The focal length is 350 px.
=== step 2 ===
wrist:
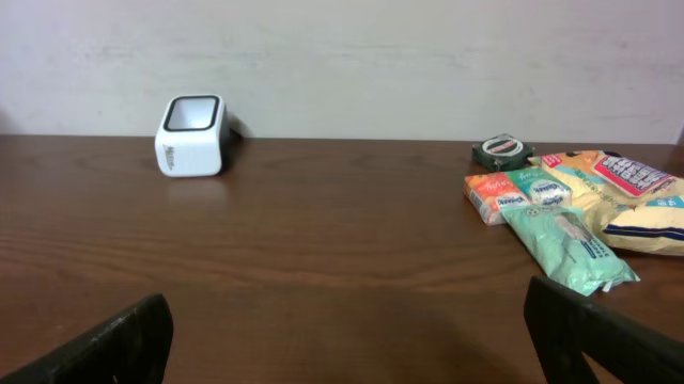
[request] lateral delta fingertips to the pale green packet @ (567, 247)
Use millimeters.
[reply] right by 210
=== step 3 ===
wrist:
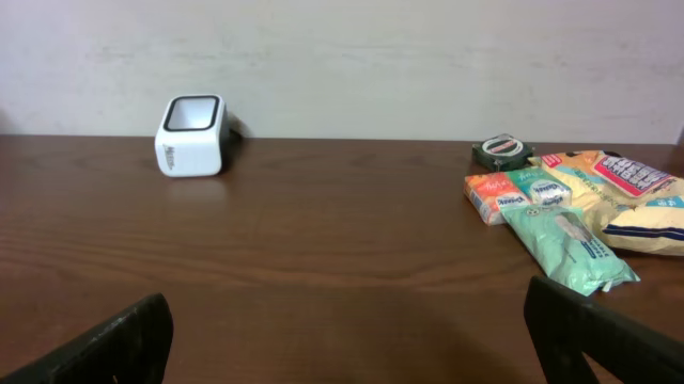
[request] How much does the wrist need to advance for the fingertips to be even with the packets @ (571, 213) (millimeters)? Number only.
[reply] 250
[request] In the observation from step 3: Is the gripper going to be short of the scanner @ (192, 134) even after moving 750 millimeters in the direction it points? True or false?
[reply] false
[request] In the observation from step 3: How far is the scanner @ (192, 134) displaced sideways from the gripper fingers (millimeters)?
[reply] left by 201
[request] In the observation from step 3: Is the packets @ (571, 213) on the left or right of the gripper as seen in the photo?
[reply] right
